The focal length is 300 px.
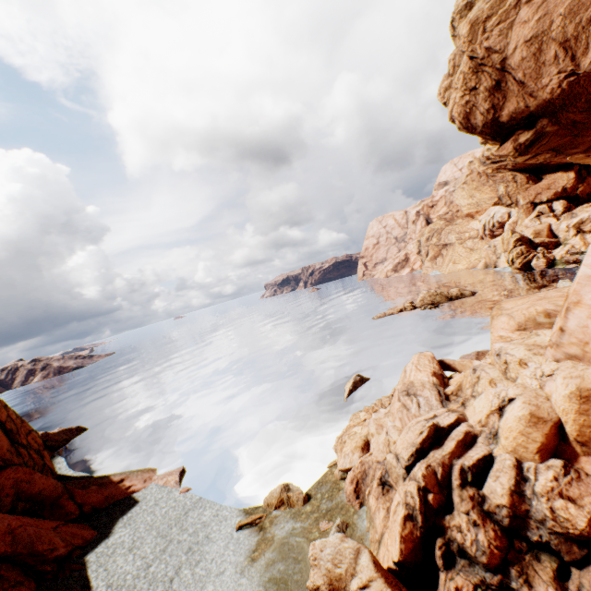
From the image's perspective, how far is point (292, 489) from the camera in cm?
1634

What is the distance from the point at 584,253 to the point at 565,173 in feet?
64.8

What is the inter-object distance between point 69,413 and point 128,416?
20732mm

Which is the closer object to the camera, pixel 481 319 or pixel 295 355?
pixel 481 319

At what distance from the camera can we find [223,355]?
6156 centimetres

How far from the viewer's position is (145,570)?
42.1 feet

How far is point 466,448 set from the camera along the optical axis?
33.2 feet

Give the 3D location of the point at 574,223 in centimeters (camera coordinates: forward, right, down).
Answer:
(5241, 4954, -1269)

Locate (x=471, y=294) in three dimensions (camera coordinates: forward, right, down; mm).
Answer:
(49312, 29356, -231)

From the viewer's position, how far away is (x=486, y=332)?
3180 cm

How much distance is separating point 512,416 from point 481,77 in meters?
37.5

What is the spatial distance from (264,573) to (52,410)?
65.5m

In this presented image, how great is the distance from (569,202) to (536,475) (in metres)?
73.4

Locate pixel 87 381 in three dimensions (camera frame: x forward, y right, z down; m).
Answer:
(79.62, -56.11, 23.27)

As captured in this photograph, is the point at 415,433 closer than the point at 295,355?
Yes

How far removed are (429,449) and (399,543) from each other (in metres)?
2.98

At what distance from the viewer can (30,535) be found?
13.8m

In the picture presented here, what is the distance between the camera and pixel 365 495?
13.2 m

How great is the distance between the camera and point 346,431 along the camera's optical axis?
1727 centimetres

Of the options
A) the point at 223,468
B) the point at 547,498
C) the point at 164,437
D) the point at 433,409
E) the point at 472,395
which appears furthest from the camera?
the point at 164,437

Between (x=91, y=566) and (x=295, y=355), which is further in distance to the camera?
(x=295, y=355)

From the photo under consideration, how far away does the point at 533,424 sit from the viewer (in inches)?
343

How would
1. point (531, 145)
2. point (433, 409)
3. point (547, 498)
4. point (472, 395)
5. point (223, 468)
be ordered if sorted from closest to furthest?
point (547, 498)
point (472, 395)
point (433, 409)
point (223, 468)
point (531, 145)
